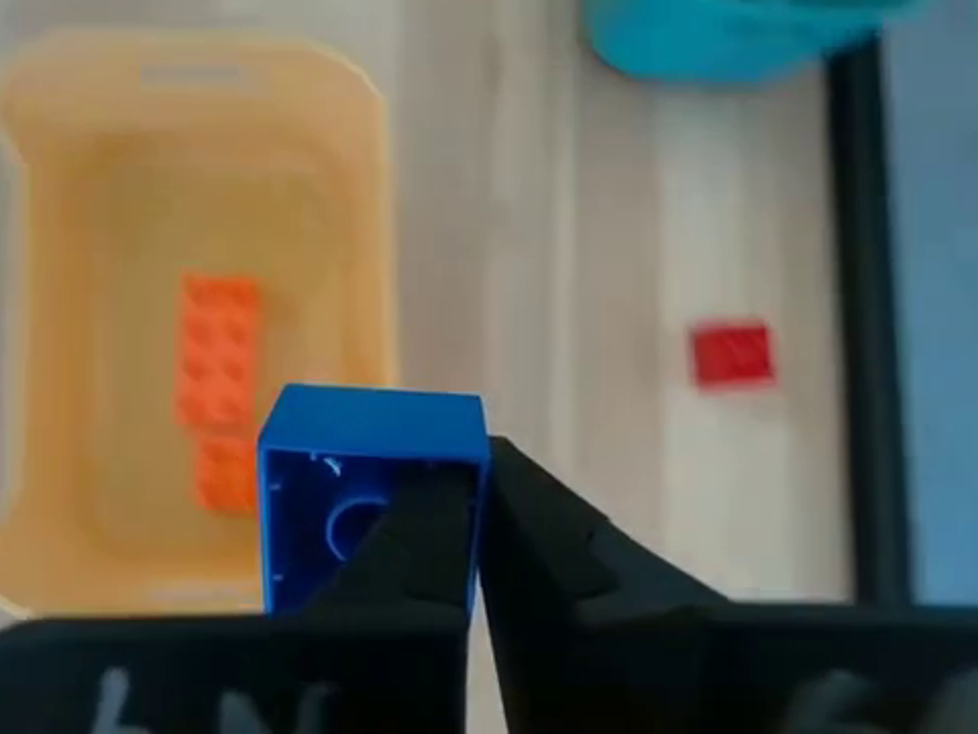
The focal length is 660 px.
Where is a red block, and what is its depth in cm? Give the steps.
Pixel: (730, 343)
Endpoints: (693, 357), (770, 352)
Size in the image = √((770 − 693)² + (357 − 352)²) = 77 px
True size ≈ 3.7 cm
Depth = focal length × true size / size in the image = 660 × 3.7 / 77 = 31.7 cm
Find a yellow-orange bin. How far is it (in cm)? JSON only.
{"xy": [194, 143], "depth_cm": 30.5}
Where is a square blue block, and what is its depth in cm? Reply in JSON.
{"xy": [345, 435], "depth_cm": 9.5}
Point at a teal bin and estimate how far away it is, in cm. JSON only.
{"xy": [712, 41], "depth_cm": 30.9}
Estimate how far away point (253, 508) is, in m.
0.283
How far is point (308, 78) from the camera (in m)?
0.264
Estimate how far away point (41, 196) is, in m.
0.267
